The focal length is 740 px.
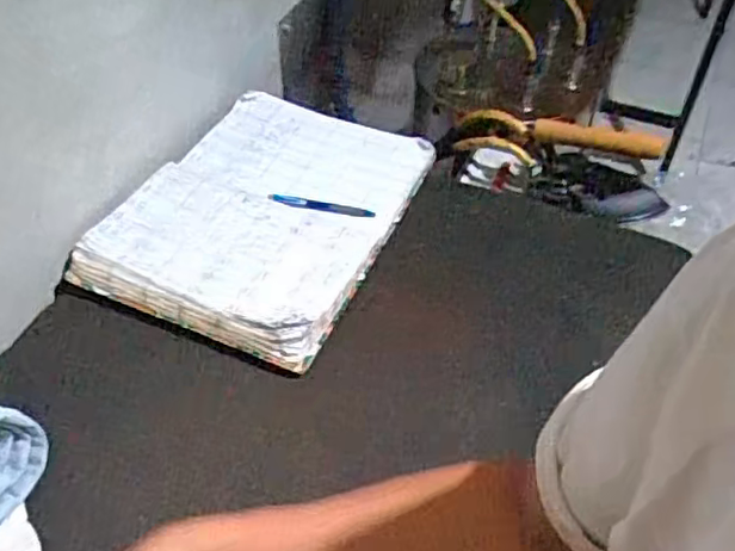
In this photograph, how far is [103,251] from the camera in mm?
864

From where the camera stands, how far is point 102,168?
0.887m

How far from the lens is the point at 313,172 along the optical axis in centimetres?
100.4

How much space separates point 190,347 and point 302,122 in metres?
0.391

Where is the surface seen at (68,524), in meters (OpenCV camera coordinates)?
(-0.330, 0.275, 0.819)

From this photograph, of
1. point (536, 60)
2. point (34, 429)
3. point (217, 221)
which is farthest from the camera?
point (536, 60)

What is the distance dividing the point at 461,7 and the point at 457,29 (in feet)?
0.270

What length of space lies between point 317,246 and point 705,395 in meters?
0.669

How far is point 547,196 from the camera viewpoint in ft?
3.338

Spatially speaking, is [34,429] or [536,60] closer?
[34,429]

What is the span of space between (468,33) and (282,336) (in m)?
1.022

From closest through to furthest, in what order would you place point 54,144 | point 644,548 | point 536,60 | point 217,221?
point 644,548
point 54,144
point 217,221
point 536,60

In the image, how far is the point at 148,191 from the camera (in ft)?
3.063

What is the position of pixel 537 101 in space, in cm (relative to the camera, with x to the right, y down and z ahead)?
(35.6, -36.3, 155.1)

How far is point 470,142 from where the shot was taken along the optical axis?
1.077 metres

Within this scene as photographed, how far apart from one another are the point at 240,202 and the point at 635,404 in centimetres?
70.6

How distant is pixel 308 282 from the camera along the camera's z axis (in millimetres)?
855

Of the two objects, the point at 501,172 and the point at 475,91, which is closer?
the point at 501,172

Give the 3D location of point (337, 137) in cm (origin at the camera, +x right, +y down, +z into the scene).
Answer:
(-4.2, -19.2, 103.2)

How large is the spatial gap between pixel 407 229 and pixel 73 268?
40.3 cm

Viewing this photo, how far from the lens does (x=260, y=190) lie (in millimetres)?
972

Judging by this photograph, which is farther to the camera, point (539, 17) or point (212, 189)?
point (539, 17)

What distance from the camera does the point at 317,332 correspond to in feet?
2.633
